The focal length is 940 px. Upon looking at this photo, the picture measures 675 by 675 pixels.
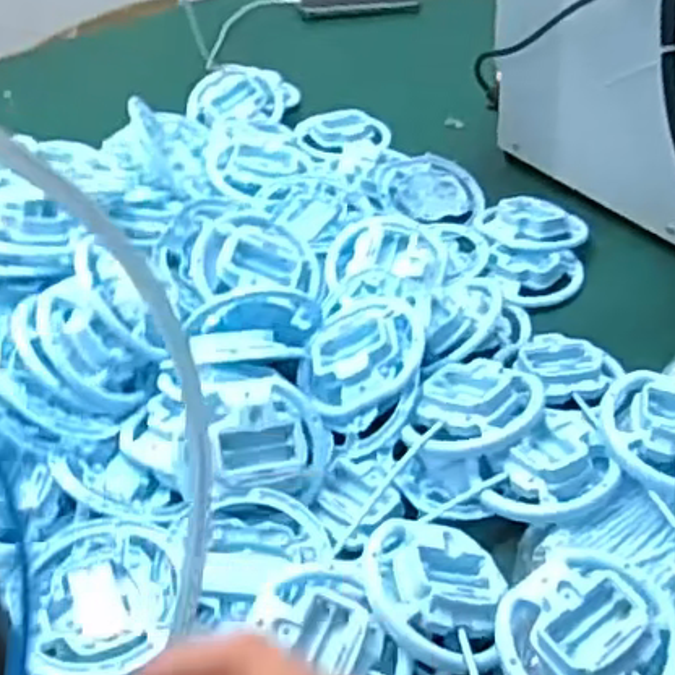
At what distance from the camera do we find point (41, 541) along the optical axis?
57.9 centimetres

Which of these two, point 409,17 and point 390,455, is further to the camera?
point 409,17

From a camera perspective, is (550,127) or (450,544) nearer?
(450,544)

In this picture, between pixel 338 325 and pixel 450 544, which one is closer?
pixel 450 544

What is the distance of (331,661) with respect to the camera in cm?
51.8

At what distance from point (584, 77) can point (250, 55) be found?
561mm

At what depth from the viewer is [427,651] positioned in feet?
1.719

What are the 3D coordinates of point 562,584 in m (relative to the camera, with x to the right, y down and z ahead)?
(0.129, 0.143, 0.530)

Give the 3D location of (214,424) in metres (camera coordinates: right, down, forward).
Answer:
(-0.079, 0.057, 0.617)

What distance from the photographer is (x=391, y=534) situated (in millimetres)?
590

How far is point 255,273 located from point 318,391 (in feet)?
0.388

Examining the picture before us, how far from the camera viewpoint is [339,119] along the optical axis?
3.341 feet

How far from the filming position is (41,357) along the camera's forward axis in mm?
643

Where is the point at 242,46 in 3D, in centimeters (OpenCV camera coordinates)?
(-12.3, -38.1, 125.0)

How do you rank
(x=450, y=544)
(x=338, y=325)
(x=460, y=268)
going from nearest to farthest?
1. (x=450, y=544)
2. (x=338, y=325)
3. (x=460, y=268)

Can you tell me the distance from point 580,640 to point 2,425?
381 millimetres

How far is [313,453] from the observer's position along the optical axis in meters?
0.654

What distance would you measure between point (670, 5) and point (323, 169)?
0.382m

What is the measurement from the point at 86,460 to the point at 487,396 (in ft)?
0.891

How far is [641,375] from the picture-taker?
0.657 metres

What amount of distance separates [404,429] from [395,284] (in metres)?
0.129

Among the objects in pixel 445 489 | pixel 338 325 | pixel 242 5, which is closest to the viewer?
pixel 445 489

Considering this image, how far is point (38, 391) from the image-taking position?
2.090 feet
